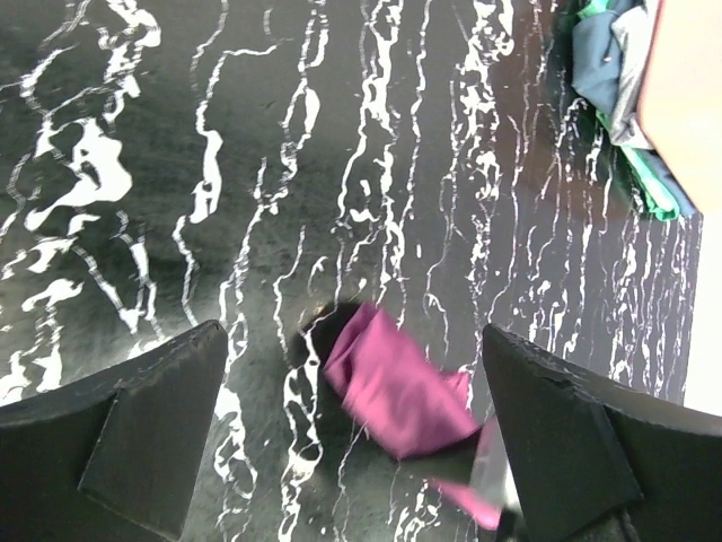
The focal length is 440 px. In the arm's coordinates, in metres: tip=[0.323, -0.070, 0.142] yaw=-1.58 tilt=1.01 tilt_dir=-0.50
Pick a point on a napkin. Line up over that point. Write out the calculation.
Napkin: pixel (395, 384)
Spot straight below the gripper: (222, 302)
Gap right in the image ≈ 0.111 m
Gap up in the image ≈ -0.058 m
Image right, in the arm's axes = (cos(yaw), sin(yaw)) = (cos(-1.58), sin(-1.58)) = (-0.009, -1.000)
Image up, in the arm's axes = (-sin(yaw), cos(yaw)) = (1.000, -0.009)
Move = gap right * image right + gap up * image up = 0.111 * (-0.009, -1.000) + (-0.058) * (1.000, -0.009) = (-0.059, -0.110) m
Target = tip + move = (0.323, -0.070) + (-0.059, -0.110) = (0.264, -0.180) m
Distance to move = sqrt((-0.059)^2 + (-0.110)^2) = 0.125 m
Lined up before the move (within 0.02 m)? 0.125 >= 0.02, so no
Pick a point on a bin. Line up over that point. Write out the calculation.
Bin: pixel (687, 89)
Spot straight below the gripper: (222, 302)
Gap right in the image ≈ 0.402 m
Gap up in the image ≈ 0.192 m
Image right, in the arm's axes = (cos(yaw), sin(yaw)) = (cos(-1.58), sin(-1.58)) = (-0.009, -1.000)
Image up, in the arm's axes = (-sin(yaw), cos(yaw)) = (1.000, -0.009)
Move = gap right * image right + gap up * image up = 0.402 * (-0.009, -1.000) + 0.192 * (1.000, -0.009) = (0.188, -0.404) m
Target = tip + move = (0.323, -0.070) + (0.188, -0.404) = (0.511, -0.474) m
Distance to move = sqrt(0.188^2 + (-0.404)^2) = 0.446 m
Lined up before the move (within 0.02 m)? 0.446 >= 0.02, so no
